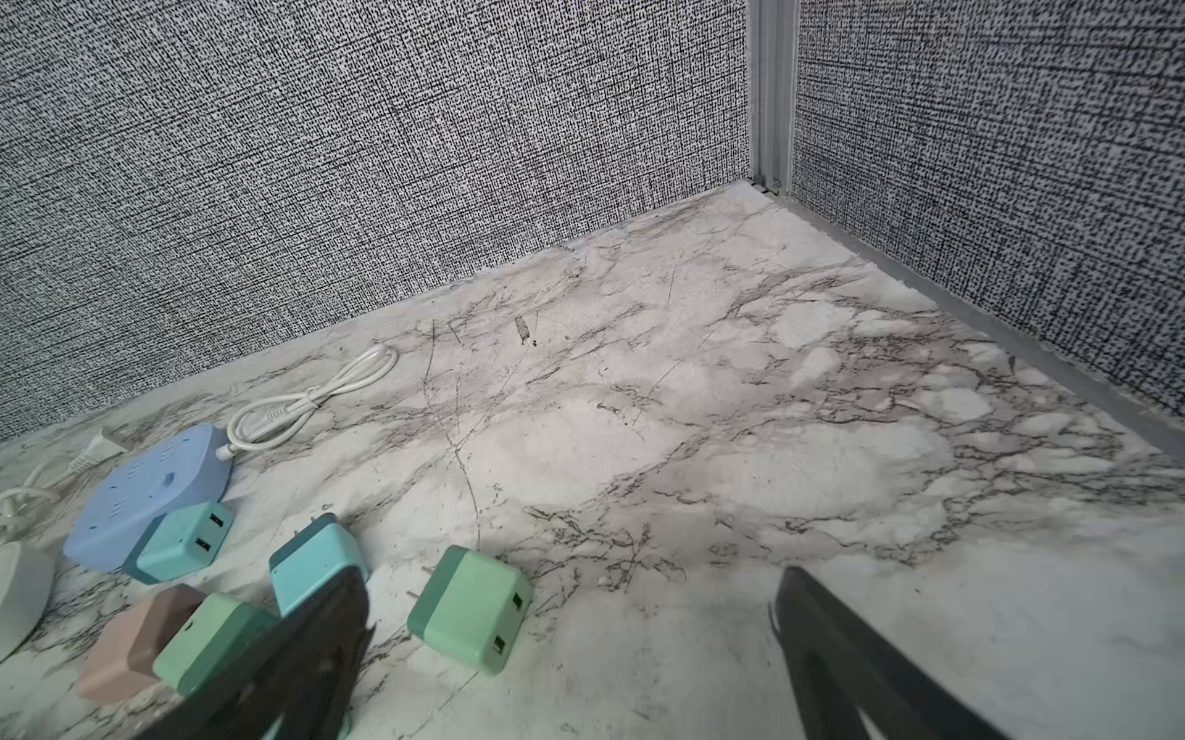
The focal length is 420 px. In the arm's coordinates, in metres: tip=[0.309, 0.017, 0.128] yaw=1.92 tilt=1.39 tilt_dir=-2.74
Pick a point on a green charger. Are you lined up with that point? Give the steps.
Green charger: at (466, 615)
Where the gripper would land, going straight down: (657, 735)
Gap right in the image ≈ -0.078 m
Gap up in the image ≈ 0.040 m
Image right, in the arm's axes = (cos(yaw), sin(yaw)) = (cos(1.92), sin(1.92)) = (-0.342, 0.940)
Image up, in the arm's axes = (-sin(yaw), cos(yaw)) = (-0.940, -0.342)
Move = gap right × image right + gap up × image up = -0.078 × (-0.342, 0.940) + 0.040 × (-0.940, -0.342) = (-0.011, -0.087) m
New position = tip + move = (0.309, 0.017) + (-0.011, -0.087) = (0.298, -0.070) m
Distance to move = √((-0.011)² + (-0.087)²) = 0.088 m
Lined up (within 0.02 m)? 0.088 ≥ 0.02, so no
